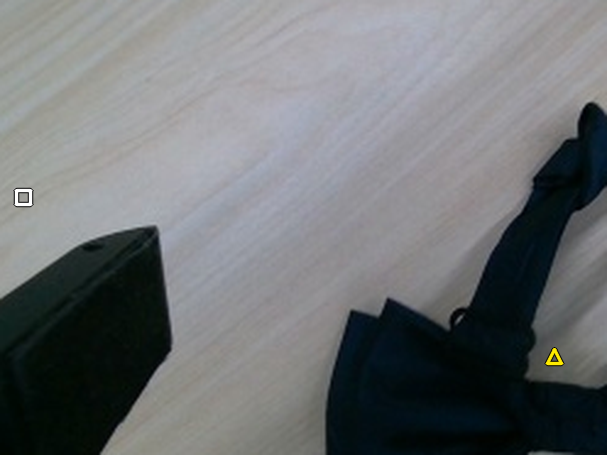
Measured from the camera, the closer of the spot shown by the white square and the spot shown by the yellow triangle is the spot shown by the yellow triangle.
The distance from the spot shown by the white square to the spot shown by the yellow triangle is 16.8 centimeters.
